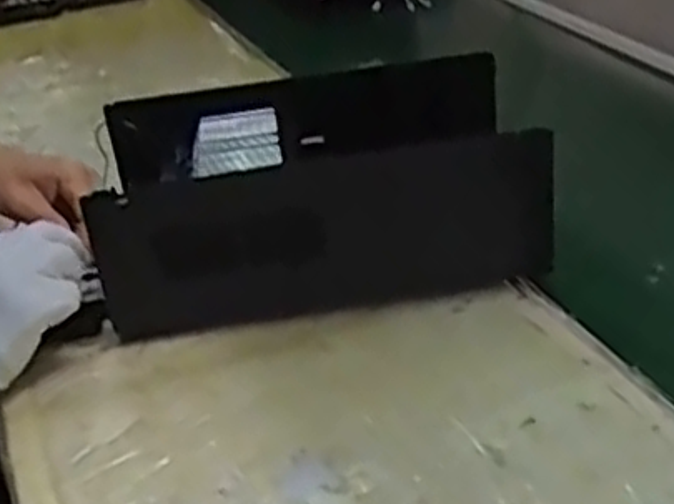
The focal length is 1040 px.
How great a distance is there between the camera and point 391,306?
843 millimetres

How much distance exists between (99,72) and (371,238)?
0.815 meters

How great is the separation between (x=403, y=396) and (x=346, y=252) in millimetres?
146

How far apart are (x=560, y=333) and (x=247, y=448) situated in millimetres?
253

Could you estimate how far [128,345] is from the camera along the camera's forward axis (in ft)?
2.727

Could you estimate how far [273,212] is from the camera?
82.5 centimetres

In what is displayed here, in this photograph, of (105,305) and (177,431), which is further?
(105,305)

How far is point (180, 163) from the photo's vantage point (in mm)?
908

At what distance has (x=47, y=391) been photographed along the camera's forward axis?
29.89 inches

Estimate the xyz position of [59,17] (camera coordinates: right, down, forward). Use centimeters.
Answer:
(-48.7, -41.1, 187.8)

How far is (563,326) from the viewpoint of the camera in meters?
0.788

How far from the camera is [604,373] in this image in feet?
2.394

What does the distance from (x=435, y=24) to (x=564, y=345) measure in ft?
3.608

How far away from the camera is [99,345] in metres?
0.848

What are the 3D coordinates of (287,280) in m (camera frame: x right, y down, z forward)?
(-0.039, 0.022, 0.816)

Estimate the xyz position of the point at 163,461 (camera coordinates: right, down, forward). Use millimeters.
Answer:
(-116, 141, 698)

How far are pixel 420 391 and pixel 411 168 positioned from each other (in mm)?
187

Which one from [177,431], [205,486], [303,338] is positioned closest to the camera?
[205,486]

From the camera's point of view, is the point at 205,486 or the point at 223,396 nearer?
the point at 205,486

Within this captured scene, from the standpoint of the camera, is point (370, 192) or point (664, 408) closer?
point (664, 408)

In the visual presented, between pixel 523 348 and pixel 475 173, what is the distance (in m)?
0.157

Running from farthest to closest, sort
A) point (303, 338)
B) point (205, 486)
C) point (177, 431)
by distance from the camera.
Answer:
point (303, 338), point (177, 431), point (205, 486)

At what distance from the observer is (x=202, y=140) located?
2.986ft
